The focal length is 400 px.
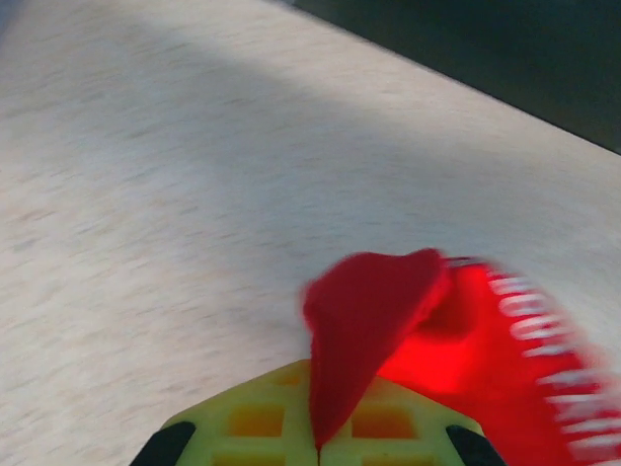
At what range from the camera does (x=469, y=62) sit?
0.398 meters

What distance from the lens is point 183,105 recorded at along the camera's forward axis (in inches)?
11.24

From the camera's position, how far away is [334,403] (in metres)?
0.069

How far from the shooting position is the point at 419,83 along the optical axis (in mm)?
399

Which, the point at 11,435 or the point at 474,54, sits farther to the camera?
the point at 474,54

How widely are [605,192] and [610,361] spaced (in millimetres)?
212

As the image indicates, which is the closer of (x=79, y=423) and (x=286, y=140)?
(x=79, y=423)

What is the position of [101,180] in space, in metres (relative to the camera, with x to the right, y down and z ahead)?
(-0.132, -0.033, 0.250)

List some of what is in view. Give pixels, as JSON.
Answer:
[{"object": "inside-out t-shirt", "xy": [367, 308]}]

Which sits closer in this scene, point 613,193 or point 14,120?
point 14,120

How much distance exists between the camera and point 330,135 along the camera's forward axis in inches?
13.19

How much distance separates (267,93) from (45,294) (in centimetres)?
21.1

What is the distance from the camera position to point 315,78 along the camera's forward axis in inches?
13.50

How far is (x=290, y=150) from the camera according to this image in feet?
1.031

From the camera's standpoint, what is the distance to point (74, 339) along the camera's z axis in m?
0.223

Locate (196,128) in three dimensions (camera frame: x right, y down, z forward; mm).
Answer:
(-83, -76, 285)

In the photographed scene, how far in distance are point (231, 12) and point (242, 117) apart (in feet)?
0.309

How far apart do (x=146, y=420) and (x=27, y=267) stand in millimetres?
111
